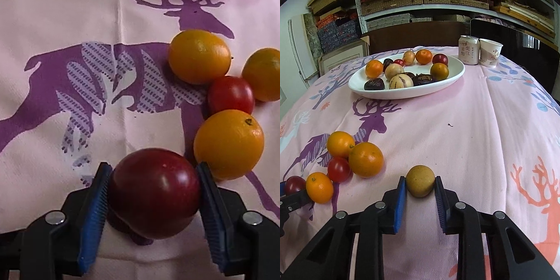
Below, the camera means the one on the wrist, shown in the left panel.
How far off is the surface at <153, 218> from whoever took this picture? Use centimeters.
9.7 centimeters
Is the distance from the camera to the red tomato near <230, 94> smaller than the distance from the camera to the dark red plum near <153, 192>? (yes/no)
no
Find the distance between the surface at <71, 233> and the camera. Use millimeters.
77 millimeters
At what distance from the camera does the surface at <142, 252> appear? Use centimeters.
11.7 centimeters
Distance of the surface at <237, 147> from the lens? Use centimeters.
11.5 centimeters
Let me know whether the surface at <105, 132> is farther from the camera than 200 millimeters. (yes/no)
no
